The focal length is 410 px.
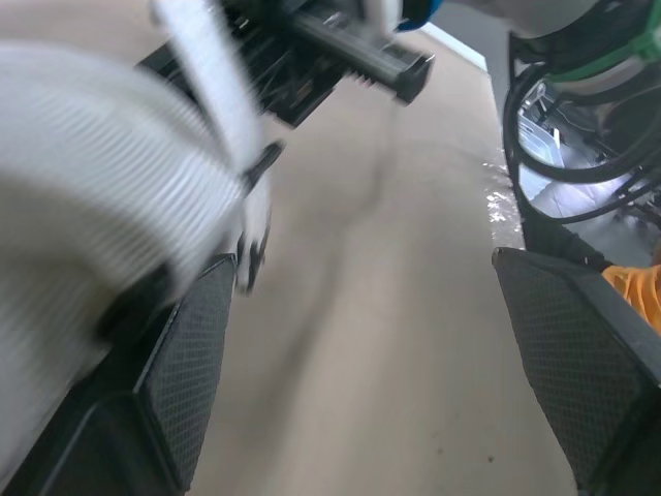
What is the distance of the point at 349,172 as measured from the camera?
24.5 cm

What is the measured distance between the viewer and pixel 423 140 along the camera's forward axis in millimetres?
320

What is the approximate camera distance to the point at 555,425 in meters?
0.073

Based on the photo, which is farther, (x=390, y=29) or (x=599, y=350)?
(x=390, y=29)

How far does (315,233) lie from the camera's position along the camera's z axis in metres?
0.197

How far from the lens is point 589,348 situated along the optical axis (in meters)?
0.065

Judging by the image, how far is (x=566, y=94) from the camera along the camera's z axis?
0.741 ft

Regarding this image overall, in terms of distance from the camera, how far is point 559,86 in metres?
0.221

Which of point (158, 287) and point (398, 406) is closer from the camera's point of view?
point (158, 287)

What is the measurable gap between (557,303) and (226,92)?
73 mm

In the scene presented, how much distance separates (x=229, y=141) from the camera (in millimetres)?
75

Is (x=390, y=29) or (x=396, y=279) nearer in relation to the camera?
(x=390, y=29)

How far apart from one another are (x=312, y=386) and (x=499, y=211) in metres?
0.214

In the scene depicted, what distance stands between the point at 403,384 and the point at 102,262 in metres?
0.130

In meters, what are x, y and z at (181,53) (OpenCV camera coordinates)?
(-0.026, -0.033, 0.068)

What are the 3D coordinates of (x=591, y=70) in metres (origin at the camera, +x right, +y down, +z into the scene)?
(0.132, -0.088, 0.204)

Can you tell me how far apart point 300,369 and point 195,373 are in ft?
0.255
